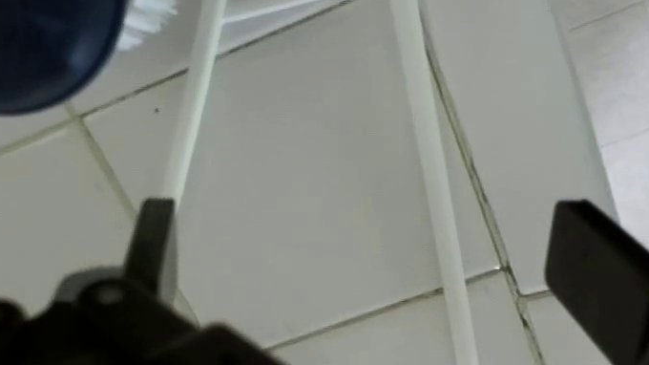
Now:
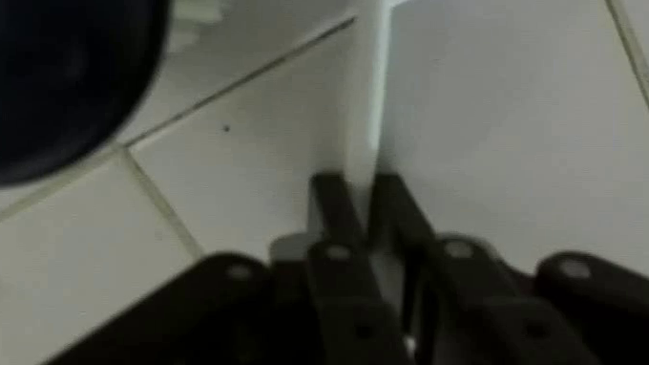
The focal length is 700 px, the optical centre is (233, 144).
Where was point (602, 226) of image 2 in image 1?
[416, 207]
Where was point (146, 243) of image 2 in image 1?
[88, 192]
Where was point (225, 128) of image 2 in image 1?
[156, 110]
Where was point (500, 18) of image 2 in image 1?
[350, 51]
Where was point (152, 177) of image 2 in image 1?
[98, 141]
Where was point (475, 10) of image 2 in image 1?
[334, 44]
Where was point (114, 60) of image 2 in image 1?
[89, 41]
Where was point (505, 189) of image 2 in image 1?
[350, 174]
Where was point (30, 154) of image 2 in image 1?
[33, 90]
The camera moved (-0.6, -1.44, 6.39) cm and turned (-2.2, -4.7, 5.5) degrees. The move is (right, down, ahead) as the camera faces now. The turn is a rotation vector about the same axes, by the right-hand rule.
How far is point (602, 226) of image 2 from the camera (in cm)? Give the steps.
Match in image 1: (416, 207)
Lens distortion: small
With the camera's turn undone = (416, 207) rotated by (2.2, 4.7, -5.5) degrees = (482, 160)
Shift in x = 482 - 602 = -120 px
Pixels from centre = 482 - 233 = 249 px
Depth = (focal length * move right - pixels from centre * move ahead) / shift = (700 * (-0.6) - 249 * 6.39) / (-120) = (-420 - 1591.11) / (-120) = -2011.11 / (-120) = 16.8 cm
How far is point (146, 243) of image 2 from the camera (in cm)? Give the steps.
Match in image 1: (88, 192)
Lens distortion: small
With the camera's turn undone = (88, 192) rotated by (2.2, 4.7, -5.5) degrees = (151, 175)
Shift in y = 175 - 243 = -68 px
Pixels from centre = 175 - 144 = 31 px
Depth = (focal length * move down - pixels from centre * move ahead) / shift = (700 * (-1.44) - 31 * 6.39) / (-68) = (-1008 - 198.09) / (-68) = -1206.09 / (-68) = 17.7 cm
